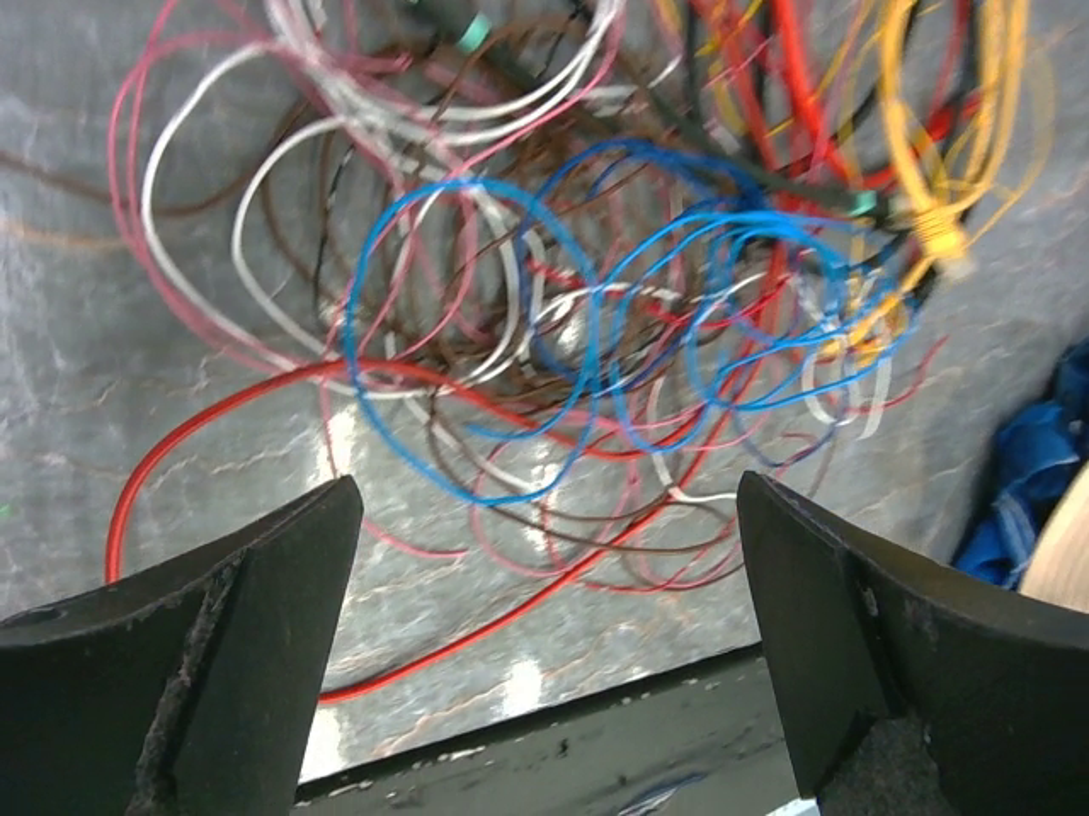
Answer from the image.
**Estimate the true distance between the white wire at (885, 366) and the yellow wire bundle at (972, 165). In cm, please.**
Just about 11.8 centimetres.

